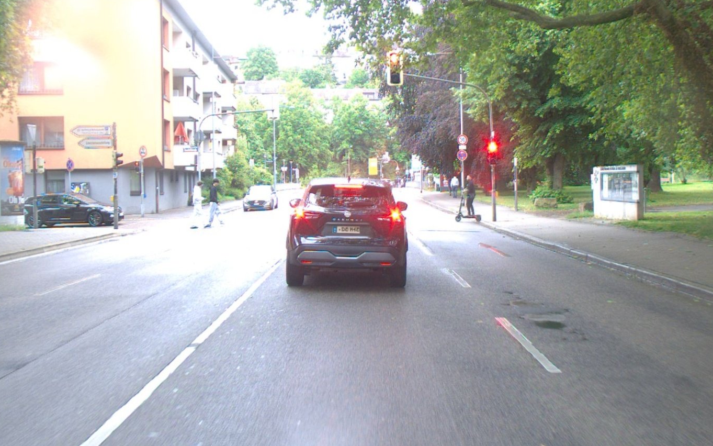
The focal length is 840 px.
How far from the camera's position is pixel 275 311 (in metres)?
10.3

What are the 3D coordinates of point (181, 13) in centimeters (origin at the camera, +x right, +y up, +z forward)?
(-1088, 1243, 5249)

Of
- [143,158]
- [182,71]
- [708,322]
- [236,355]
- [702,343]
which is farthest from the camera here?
[182,71]

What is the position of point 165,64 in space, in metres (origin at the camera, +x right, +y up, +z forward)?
(-10.79, 8.52, 47.59)

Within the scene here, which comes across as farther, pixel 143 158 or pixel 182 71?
pixel 182 71

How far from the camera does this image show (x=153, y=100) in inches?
1768

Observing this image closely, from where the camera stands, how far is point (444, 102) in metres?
60.5

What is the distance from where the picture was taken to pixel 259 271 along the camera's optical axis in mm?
15036

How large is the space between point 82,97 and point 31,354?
1542 inches

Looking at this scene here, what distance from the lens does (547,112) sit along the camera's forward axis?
44499 millimetres

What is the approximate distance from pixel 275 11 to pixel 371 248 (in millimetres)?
10938

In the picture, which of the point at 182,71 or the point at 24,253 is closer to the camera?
the point at 24,253

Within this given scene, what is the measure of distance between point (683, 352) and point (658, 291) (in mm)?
4903

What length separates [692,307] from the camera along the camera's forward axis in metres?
11.0

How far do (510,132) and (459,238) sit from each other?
3189 centimetres

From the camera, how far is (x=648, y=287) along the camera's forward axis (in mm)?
13269

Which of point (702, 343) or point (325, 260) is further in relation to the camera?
point (325, 260)

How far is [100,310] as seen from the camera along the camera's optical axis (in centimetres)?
1084

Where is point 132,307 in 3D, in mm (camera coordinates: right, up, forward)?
(-2824, -1007, 10784)

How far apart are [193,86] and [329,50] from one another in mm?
37561

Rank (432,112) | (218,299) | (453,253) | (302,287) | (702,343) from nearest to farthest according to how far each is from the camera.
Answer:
1. (702,343)
2. (218,299)
3. (302,287)
4. (453,253)
5. (432,112)

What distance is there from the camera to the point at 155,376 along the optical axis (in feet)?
22.8

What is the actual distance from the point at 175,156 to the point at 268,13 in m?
30.8
